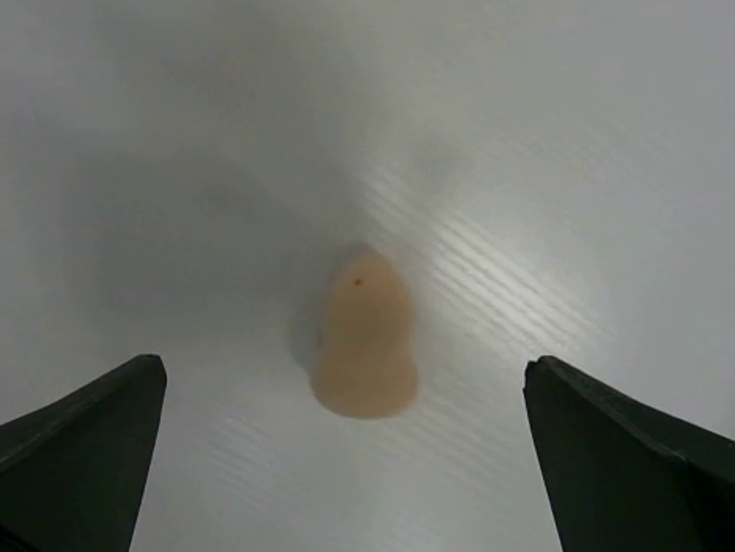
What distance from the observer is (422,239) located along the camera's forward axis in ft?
0.760

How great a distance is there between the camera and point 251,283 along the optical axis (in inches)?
9.08

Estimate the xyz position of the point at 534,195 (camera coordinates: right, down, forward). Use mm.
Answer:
(62, -30, 231)

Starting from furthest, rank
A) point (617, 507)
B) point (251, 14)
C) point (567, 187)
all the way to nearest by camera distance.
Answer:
point (567, 187)
point (251, 14)
point (617, 507)

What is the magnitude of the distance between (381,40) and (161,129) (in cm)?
8.4

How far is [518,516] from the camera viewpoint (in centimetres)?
26.0

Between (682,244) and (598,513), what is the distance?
16.4cm

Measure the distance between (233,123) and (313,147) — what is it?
2.9cm

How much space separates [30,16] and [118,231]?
3.08 inches

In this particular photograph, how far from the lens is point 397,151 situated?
0.224 metres

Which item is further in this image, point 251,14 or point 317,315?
point 317,315

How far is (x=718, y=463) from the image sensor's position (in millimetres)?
81

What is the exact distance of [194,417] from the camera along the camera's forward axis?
0.790 feet

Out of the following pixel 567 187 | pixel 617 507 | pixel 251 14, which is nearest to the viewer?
pixel 617 507

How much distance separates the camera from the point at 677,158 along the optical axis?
232 millimetres

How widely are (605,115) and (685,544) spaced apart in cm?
17.9

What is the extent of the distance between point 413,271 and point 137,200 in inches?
4.10

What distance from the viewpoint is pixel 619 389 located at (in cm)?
25.0

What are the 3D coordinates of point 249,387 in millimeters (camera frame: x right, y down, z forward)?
(-46, 43, 240)

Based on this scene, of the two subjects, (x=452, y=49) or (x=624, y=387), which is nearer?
(x=452, y=49)

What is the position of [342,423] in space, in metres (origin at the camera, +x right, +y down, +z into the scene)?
(-0.010, 0.059, 0.246)

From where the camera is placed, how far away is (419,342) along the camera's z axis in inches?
9.46

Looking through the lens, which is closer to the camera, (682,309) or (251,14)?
(251,14)
